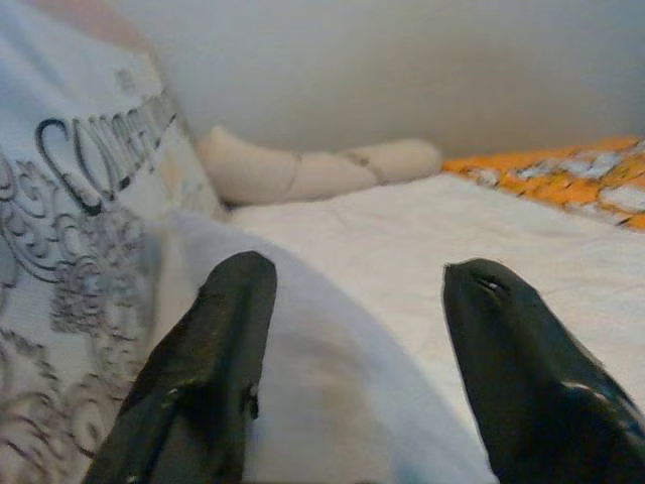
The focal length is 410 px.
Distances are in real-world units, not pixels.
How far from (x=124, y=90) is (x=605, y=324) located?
665 millimetres

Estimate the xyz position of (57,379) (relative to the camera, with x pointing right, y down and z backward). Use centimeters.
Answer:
(-10.2, 5.2, -15.9)

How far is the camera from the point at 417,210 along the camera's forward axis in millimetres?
958

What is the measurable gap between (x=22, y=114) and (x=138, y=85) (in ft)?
1.335

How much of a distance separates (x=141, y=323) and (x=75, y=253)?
72 millimetres

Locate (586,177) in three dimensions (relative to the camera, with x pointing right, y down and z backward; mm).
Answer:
(682, -172, -1075)

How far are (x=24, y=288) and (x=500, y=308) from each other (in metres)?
0.170

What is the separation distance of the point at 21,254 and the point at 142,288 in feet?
0.413

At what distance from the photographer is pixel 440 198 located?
3.371 feet

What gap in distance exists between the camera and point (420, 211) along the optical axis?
0.950m

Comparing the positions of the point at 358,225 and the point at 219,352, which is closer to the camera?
the point at 219,352

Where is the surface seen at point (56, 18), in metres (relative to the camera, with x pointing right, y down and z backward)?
(-0.220, -0.186, -0.341)

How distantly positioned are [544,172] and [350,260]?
28.55 inches

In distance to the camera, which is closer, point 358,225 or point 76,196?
point 76,196

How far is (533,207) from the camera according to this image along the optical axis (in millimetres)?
931

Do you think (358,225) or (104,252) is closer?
(104,252)

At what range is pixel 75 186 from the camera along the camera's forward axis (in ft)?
0.785

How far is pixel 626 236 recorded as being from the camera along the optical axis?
30.02 inches

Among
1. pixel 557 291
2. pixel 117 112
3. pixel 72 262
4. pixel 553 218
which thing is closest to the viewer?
pixel 72 262

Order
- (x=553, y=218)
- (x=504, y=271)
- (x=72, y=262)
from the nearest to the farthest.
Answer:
(x=504, y=271) < (x=72, y=262) < (x=553, y=218)

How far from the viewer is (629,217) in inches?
32.39

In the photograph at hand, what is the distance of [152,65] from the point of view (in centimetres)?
78.3

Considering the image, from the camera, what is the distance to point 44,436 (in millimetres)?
140
